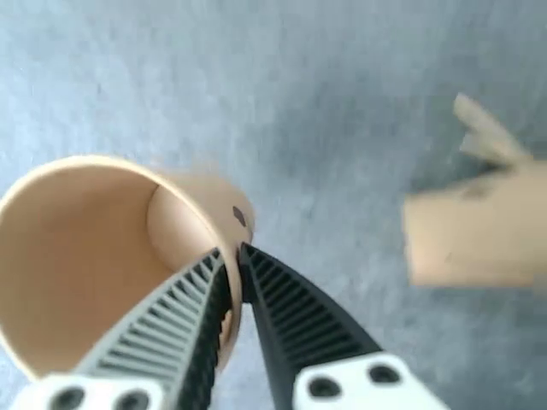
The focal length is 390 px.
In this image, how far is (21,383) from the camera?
1.073 feet

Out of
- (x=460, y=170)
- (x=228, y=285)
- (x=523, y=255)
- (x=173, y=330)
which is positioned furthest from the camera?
(x=460, y=170)

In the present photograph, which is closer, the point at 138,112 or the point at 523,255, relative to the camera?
the point at 523,255

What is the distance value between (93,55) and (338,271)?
0.813 ft

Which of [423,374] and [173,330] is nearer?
[173,330]

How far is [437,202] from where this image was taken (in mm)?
202

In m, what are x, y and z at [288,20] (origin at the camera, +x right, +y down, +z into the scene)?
(0.011, -0.129, 0.267)

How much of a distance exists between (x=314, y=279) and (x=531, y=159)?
0.510 feet

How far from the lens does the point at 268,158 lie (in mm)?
273

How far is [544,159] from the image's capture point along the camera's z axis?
0.777 feet

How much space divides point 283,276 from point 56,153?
272 millimetres

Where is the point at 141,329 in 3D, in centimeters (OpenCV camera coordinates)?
(-3.1, 2.8, 9.1)

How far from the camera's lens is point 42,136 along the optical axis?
1.025 ft

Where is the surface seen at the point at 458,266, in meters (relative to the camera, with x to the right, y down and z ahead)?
(0.092, 0.029, 0.192)

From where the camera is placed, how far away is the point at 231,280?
119 mm

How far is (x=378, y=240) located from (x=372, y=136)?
7.0 cm

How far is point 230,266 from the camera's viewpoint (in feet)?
0.389

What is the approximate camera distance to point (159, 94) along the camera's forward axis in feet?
0.951

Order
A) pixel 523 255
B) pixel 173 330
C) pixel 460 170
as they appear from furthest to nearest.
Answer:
pixel 460 170 > pixel 523 255 > pixel 173 330

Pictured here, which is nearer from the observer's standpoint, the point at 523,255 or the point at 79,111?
the point at 523,255

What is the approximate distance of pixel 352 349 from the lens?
8.7cm

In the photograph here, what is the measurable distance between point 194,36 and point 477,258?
236mm
